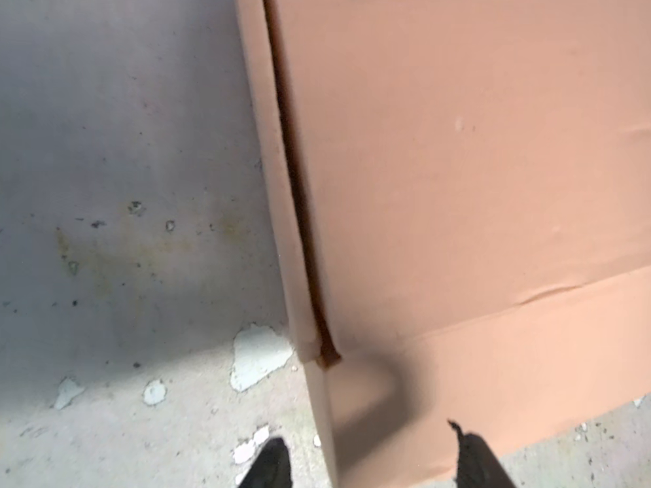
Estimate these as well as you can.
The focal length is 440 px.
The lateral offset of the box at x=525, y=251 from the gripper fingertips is 4cm to the right.
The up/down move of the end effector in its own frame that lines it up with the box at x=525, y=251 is 2cm up.
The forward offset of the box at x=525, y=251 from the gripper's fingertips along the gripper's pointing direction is 3cm.
